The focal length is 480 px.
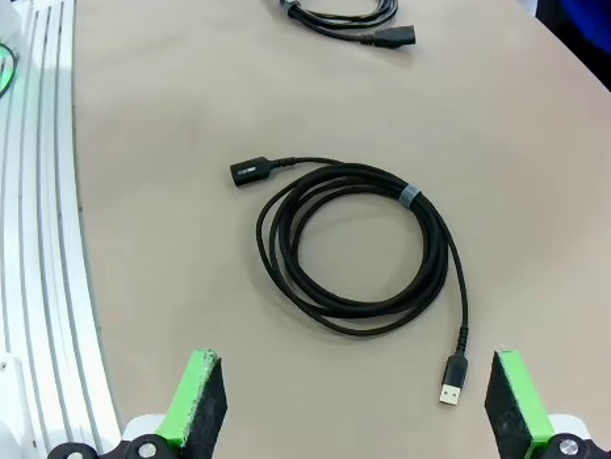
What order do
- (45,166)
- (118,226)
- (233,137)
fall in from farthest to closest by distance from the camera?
(45,166), (233,137), (118,226)

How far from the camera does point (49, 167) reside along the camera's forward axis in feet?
1.97

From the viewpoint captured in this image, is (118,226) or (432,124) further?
(432,124)

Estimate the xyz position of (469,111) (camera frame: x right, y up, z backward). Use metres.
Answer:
(0.165, 0.122, -0.457)

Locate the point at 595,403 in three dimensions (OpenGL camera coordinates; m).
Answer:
(0.219, -0.131, -0.299)

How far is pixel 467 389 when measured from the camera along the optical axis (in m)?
0.31

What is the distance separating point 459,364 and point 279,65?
34.7cm

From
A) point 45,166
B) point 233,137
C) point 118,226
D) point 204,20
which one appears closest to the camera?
point 118,226

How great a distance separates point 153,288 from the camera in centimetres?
34.8

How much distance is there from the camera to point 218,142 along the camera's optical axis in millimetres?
425

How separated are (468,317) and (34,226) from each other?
52.1 cm

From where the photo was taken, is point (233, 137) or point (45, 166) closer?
point (233, 137)

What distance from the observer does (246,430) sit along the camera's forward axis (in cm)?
29.4

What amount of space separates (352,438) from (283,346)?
0.08 meters

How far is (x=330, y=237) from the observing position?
1.227ft

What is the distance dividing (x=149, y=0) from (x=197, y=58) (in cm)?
16.7

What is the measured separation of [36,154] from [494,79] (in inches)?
24.25

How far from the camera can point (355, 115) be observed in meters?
0.45

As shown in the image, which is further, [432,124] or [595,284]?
[432,124]

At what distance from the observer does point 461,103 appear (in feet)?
1.52

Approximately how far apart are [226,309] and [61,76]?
600 mm

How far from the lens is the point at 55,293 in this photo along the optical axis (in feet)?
1.65

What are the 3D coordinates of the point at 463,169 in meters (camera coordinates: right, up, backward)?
(0.142, 0.056, -0.415)
